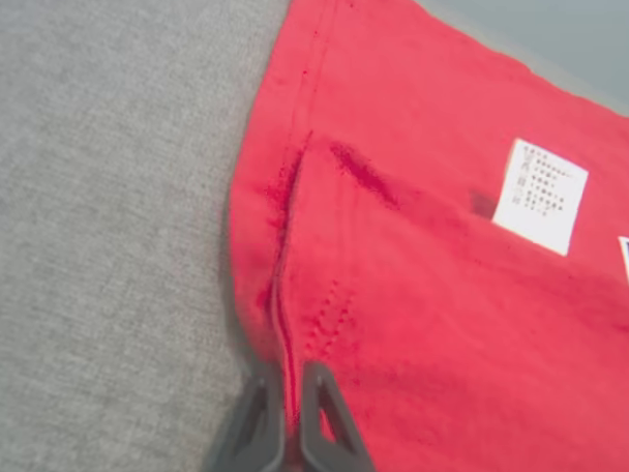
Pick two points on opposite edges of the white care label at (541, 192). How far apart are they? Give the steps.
True size ≈ 2.9 cm
Edges: (529, 239), (552, 153)
Size in pixels = √((552 - 529)² + (239 - 153)²) = 89 px
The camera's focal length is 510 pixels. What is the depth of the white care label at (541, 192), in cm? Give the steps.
Distance from the camera = focal length × true size / size in pixels = 510 × 2.9 / 89 = 16.6 cm
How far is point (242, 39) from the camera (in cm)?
18.4
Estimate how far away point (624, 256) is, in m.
0.177
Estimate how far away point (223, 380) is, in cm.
11.0
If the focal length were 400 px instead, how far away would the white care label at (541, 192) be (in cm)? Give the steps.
Distance from the camera = focal length × true size / size in pixels = 400 × 2.9 / 89 = 13.0 cm
